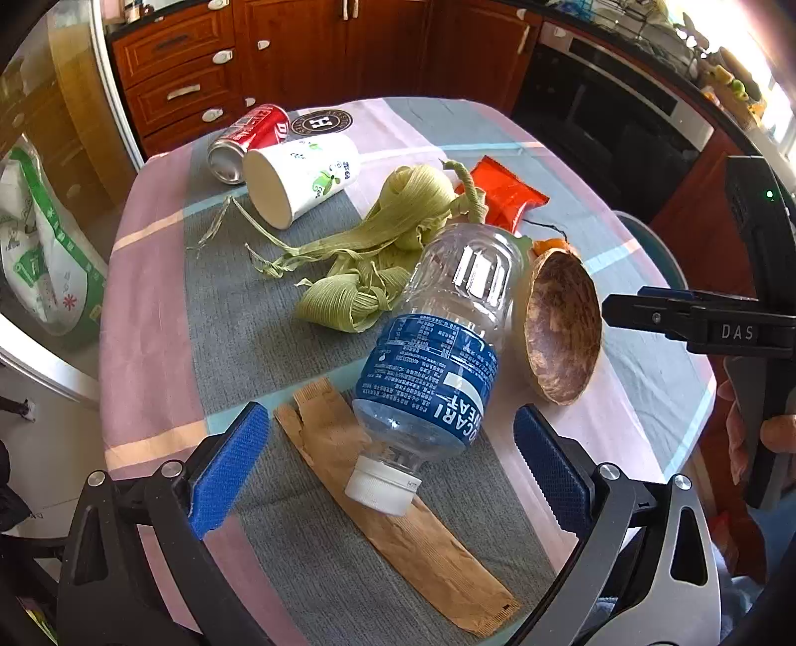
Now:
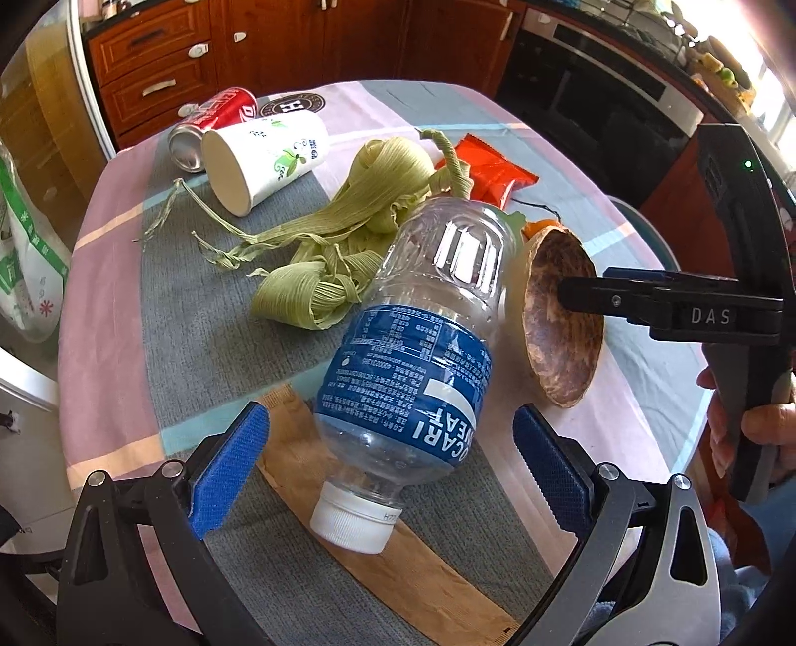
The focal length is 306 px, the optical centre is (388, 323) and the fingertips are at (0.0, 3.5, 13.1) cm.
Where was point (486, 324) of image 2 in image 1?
[494, 331]
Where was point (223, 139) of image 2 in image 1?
[267, 160]
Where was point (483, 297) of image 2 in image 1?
[492, 310]
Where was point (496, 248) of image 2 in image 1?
[505, 268]
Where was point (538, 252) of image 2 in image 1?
[541, 271]
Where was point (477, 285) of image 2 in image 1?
[487, 300]
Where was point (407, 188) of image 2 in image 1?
[431, 212]
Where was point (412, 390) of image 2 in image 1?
[434, 380]
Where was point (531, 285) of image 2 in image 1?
[536, 299]
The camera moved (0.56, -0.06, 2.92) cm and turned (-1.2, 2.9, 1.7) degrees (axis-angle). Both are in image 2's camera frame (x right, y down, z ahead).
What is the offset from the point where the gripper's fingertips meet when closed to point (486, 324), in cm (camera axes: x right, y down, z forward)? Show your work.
In image 1: (494, 331)
Lens distortion: small
Corrected for the turn = (494, 331) rotated by (1.2, -2.9, -1.7) degrees = (477, 322)
Parallax in x = 477 - 486 = -9 px, too small to triangulate
Depth ≈ 11.6 cm
Right of the camera = (x - centre x) · depth / focal length = (486 - 388) · 11.6 / 306 = 3.7 cm
Down from the camera = (y - centre y) · depth / focal length = (324 - 323) · 11.6 / 306 = 0.0 cm
From the fingertips = (right, down, depth) - fingertips = (3.7, 0.0, 11.6) - (0.0, 3.5, 13.1) = (3.7, -3.5, -1.5) cm
Between the fingers? no
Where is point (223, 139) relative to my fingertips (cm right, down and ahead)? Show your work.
In image 1: (267, 160)
Lens distortion: too large to triangulate
Depth ≈ 14.4 cm
Right of the camera ≈ -10.2 cm
Down from the camera ≈ -11.4 cm
From the fingertips = (right, down, depth) - fingertips = (-10.2, -11.4, 14.4) - (0.0, 3.5, 13.1) = (-10.2, -14.9, 1.3) cm
Between the fingers? no
